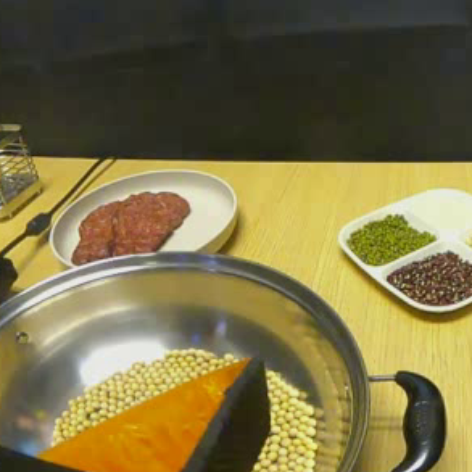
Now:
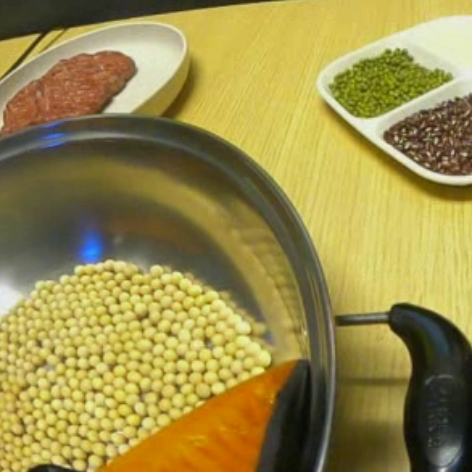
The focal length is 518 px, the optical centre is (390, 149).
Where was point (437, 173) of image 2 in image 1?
[422, 304]
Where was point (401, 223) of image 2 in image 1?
[397, 336]
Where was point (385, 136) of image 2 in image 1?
[387, 278]
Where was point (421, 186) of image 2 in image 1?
[411, 312]
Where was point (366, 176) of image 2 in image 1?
[373, 305]
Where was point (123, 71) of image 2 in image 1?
[181, 210]
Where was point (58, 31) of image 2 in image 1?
[114, 160]
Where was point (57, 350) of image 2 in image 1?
hidden
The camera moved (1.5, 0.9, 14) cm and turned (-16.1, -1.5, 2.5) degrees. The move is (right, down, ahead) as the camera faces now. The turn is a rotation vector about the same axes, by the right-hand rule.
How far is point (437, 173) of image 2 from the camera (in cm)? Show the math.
In image 1: (422, 304)
Lens distortion: too large to triangulate
Depth by eye ≈ 26.4 cm
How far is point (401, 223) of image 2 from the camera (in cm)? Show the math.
In image 1: (397, 336)
Lens distortion: too large to triangulate
Depth by eye ≈ 26.2 cm
